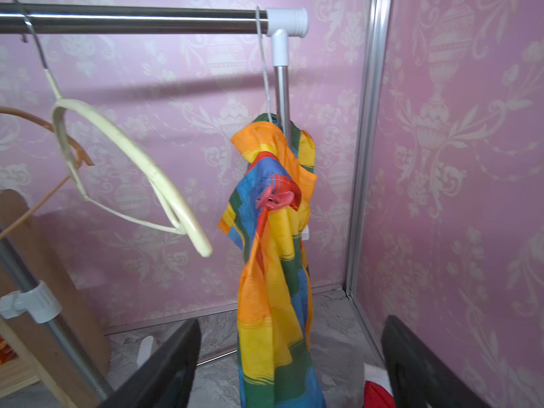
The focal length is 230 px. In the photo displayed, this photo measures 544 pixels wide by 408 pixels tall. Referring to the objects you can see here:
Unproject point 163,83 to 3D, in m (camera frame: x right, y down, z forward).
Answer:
(-0.228, -0.239, 0.500)

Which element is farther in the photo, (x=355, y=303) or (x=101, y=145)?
(x=355, y=303)

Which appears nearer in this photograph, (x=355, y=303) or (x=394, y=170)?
(x=394, y=170)

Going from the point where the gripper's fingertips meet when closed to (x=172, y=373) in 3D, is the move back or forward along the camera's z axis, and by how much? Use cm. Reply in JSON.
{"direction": "back", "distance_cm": 1.7}

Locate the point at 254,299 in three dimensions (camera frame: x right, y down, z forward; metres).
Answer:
(-0.014, 0.077, 0.202)

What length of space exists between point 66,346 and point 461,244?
2.088 ft

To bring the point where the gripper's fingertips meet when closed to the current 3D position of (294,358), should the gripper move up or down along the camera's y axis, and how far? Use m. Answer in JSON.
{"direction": "down", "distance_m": 0.114}

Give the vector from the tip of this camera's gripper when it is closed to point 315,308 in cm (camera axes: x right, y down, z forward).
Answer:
(13.6, 26.5, 64.2)

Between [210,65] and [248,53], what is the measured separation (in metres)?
0.083

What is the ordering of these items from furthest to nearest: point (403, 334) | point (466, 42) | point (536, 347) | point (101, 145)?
point (101, 145) → point (466, 42) → point (536, 347) → point (403, 334)

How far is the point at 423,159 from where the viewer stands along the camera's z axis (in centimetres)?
41.5

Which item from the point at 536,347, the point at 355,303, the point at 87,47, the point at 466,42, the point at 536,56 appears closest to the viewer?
the point at 536,56

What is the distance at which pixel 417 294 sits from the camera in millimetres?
475

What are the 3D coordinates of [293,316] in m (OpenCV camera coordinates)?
(0.026, 0.119, 0.262)

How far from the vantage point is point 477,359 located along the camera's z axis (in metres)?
0.347

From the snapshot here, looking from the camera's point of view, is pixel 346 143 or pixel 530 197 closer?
pixel 530 197

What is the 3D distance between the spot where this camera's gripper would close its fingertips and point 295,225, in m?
0.202

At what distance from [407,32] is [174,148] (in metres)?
0.543

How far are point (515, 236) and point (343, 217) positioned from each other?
44.0cm

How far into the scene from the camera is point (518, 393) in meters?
0.293

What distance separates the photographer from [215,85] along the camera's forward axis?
0.511 metres

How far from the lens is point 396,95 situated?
1.532ft

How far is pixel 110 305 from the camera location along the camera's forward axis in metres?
0.741

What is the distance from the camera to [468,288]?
35.0 cm

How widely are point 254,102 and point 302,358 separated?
477mm

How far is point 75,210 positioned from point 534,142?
86.9 centimetres

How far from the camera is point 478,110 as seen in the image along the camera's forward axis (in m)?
0.301
